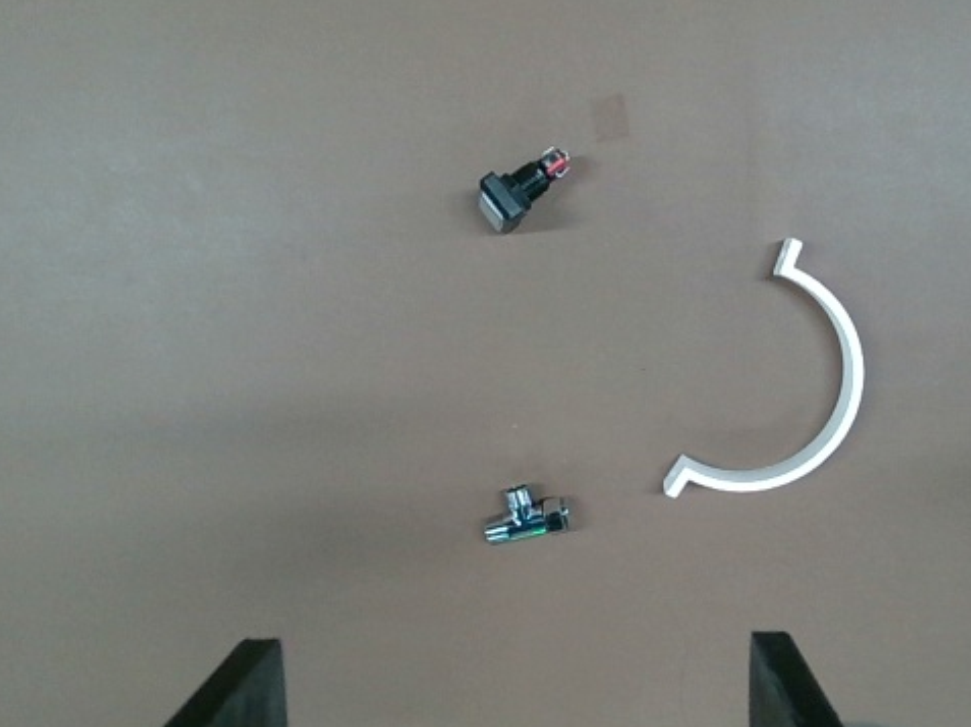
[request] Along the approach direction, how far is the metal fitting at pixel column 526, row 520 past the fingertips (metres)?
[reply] 0.385m
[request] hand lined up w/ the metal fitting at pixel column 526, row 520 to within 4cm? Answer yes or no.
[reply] no
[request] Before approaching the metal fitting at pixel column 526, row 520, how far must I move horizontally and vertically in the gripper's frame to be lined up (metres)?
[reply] 0.021m left, 0.088m down
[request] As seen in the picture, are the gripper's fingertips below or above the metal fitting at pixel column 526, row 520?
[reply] below
